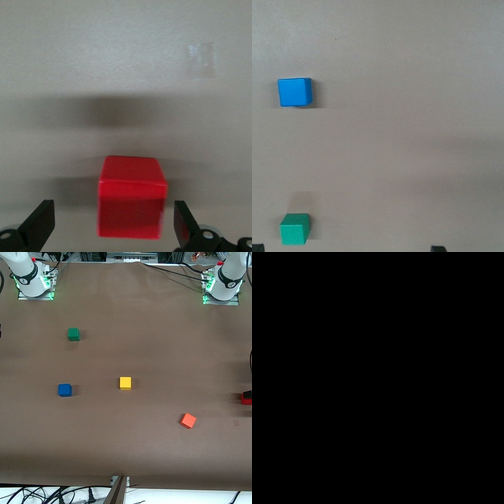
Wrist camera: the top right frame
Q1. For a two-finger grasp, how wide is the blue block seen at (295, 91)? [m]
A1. 0.061 m.

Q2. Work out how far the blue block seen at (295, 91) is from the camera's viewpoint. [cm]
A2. 50.6 cm.

